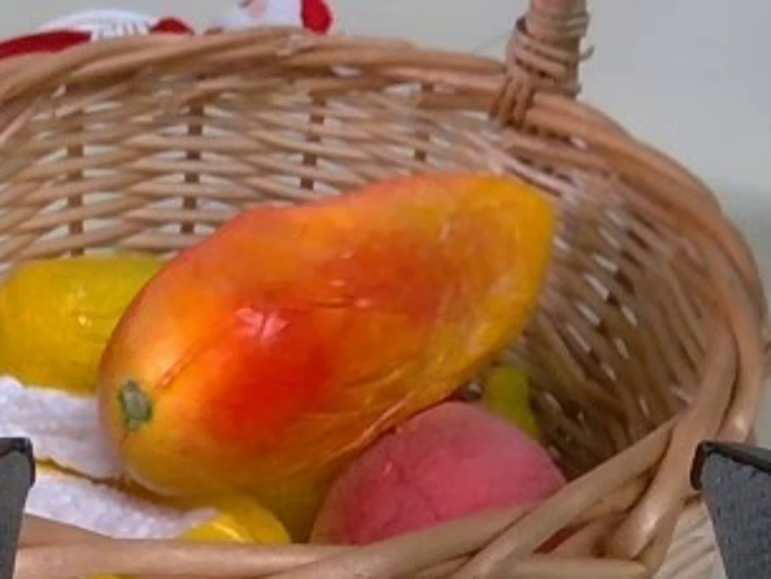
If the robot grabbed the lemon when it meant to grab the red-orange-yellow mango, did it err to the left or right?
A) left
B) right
A) left
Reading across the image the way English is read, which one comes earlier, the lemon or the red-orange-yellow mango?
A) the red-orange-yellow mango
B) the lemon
B) the lemon
